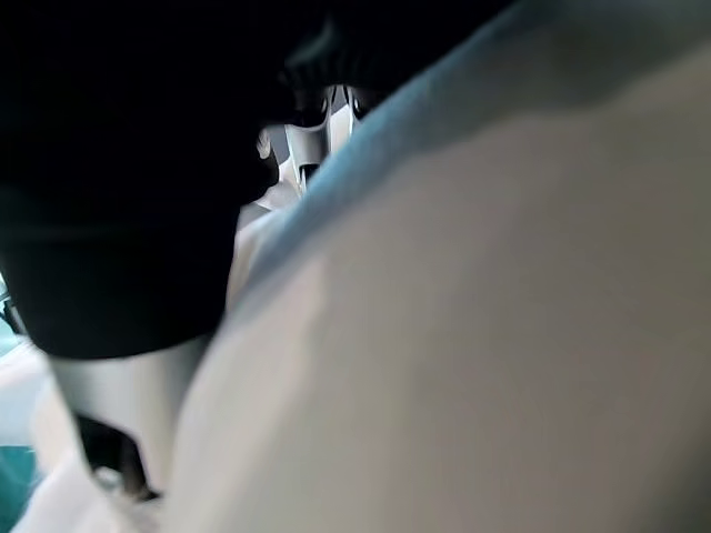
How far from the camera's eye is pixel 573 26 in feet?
0.335

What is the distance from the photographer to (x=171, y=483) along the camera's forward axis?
0.080 metres

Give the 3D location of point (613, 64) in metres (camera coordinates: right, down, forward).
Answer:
(0.079, -0.063, 0.098)

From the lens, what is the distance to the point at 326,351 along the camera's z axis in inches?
3.52

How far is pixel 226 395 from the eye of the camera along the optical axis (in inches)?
3.02

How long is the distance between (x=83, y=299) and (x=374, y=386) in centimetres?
7.1

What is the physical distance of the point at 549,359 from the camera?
8.6cm

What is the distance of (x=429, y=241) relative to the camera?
10.0 cm

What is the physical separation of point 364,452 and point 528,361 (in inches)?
1.92

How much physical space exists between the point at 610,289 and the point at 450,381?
4.7cm

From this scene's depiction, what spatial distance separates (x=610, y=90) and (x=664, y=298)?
6.1 cm

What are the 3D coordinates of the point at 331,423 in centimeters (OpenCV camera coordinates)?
(-0.4, 4.0, 9.4)

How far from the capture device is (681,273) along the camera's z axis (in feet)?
0.275

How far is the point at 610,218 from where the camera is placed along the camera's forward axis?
0.090 m

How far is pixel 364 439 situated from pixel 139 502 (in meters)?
0.065

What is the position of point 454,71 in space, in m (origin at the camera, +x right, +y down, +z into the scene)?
(0.034, -0.066, 0.106)

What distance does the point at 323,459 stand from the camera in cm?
9.1

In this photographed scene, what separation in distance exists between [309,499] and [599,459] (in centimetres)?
7.0
